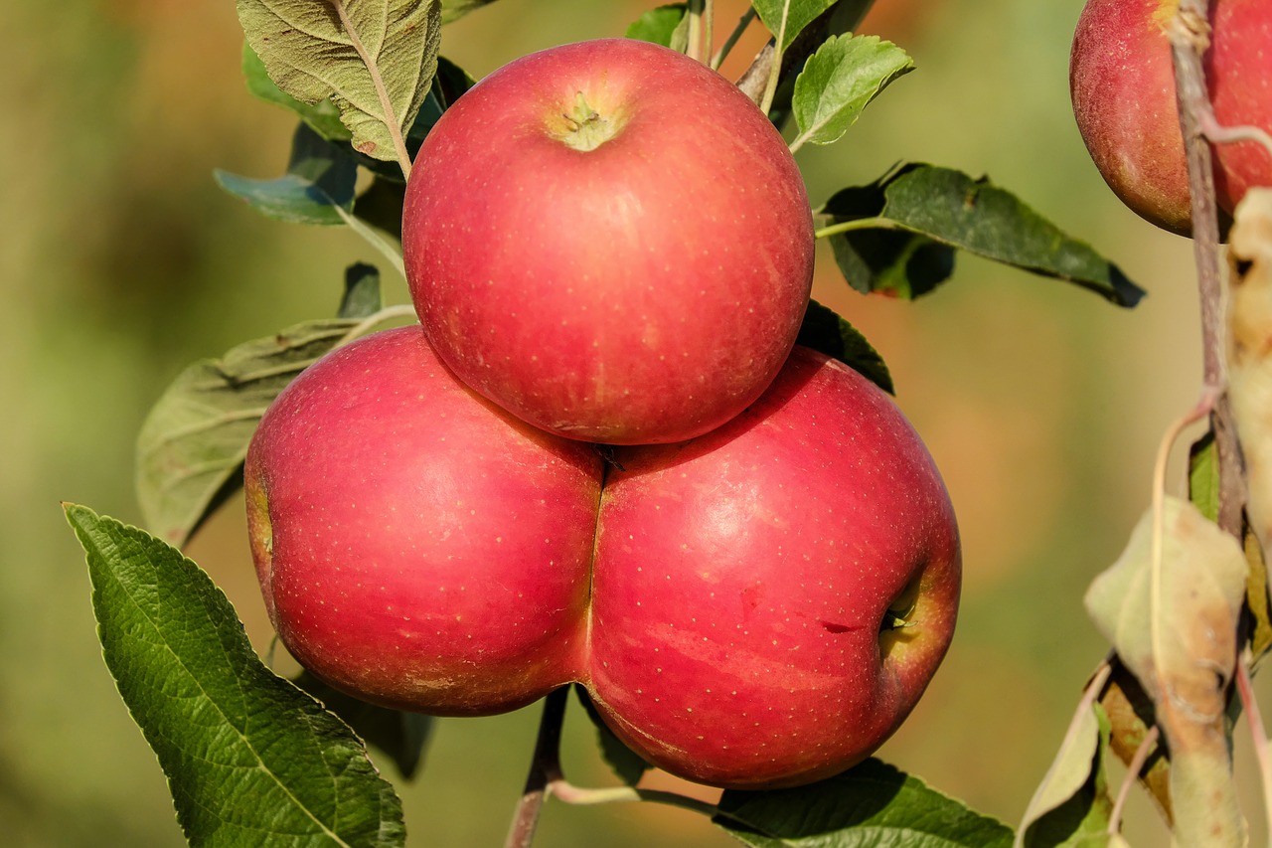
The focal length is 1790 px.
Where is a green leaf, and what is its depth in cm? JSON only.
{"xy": [226, 707], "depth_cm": 34.1}
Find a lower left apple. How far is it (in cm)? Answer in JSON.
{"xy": [420, 533], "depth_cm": 32.5}
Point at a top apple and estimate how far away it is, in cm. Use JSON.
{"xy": [608, 245], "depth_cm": 30.1}
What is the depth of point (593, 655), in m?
0.341
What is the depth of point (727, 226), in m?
0.305
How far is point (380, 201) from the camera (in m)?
0.452
